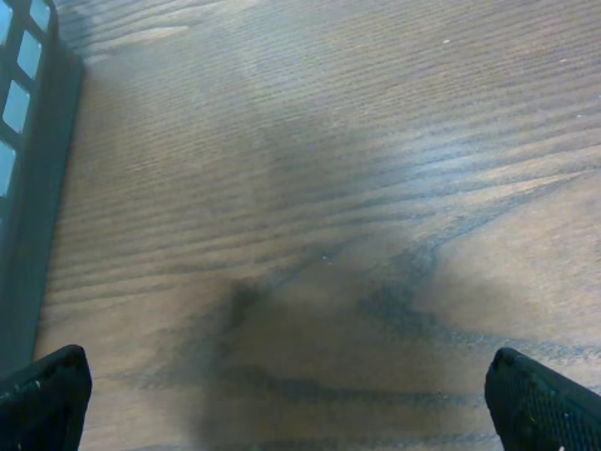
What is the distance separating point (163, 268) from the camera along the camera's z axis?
0.21 metres

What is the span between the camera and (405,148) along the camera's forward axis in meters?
0.21

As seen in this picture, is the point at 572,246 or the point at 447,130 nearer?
the point at 572,246

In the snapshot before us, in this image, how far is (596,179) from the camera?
0.18 meters

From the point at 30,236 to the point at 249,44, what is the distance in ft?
0.56

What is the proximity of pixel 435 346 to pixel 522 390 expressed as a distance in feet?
0.29

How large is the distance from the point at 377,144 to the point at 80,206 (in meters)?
0.17

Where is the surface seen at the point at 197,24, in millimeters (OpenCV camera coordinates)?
(-70, -136, 271)

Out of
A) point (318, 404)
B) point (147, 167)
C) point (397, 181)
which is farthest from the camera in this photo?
point (147, 167)

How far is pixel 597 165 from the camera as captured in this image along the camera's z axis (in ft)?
0.61

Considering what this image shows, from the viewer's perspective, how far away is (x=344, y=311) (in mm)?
182

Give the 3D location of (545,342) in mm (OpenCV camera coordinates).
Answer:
(97, 46, 162)

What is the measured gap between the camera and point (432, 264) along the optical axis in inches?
7.17

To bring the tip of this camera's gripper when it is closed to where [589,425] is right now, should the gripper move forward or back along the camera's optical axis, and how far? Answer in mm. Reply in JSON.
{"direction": "back", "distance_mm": 30}

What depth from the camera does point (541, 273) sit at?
17.2cm

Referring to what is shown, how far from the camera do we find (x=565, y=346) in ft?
0.53

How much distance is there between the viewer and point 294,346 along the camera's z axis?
7.09 inches

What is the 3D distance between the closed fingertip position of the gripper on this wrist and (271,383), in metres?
0.09

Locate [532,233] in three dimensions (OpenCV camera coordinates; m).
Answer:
(0.101, 0.004, 0.179)

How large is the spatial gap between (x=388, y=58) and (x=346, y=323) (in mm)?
149

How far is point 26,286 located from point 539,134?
10.40 inches

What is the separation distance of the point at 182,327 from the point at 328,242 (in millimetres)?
81

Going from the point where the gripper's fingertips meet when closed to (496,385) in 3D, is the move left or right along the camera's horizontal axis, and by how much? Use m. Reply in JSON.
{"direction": "right", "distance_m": 0.048}

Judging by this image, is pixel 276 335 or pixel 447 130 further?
pixel 447 130

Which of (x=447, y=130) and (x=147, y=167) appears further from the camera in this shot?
(x=147, y=167)

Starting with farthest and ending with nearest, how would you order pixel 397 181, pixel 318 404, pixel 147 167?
1. pixel 147 167
2. pixel 397 181
3. pixel 318 404

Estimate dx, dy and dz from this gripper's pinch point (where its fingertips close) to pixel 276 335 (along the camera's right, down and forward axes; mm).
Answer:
(-7, 16, 88)
